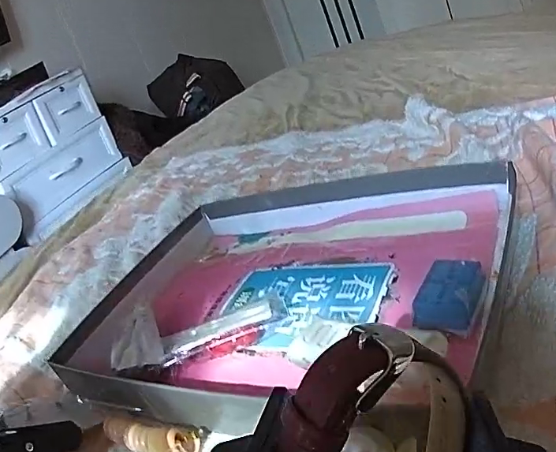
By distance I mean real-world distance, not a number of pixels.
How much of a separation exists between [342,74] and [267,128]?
368mm

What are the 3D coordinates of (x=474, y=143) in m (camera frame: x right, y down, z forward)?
(0.176, -0.080, 0.414)

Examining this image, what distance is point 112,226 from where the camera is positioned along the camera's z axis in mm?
707

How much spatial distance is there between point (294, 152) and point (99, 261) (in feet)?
0.952

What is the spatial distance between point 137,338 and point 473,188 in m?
0.268

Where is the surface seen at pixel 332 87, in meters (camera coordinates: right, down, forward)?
(0.110, -0.306, 1.031)

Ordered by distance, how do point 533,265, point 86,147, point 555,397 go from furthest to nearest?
point 86,147
point 533,265
point 555,397

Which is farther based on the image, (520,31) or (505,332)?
(520,31)

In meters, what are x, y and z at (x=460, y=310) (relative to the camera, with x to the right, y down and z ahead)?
(0.091, 0.042, 0.226)

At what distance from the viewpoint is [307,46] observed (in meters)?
3.548

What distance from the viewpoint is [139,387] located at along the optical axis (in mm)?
258

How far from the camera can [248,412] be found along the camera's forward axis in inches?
8.56

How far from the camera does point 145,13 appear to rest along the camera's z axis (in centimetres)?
246.3

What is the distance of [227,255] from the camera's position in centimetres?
44.9

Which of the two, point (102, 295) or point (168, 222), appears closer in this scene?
point (102, 295)

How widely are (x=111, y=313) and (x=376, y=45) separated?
134.8 cm

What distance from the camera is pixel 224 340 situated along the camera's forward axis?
303 millimetres

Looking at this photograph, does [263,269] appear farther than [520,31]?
No

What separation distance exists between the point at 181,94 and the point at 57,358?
226.3cm

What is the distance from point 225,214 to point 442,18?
8.125ft

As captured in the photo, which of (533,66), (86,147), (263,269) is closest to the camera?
(263,269)

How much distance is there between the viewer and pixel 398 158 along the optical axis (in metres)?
0.501

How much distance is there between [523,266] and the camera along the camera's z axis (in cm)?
26.7
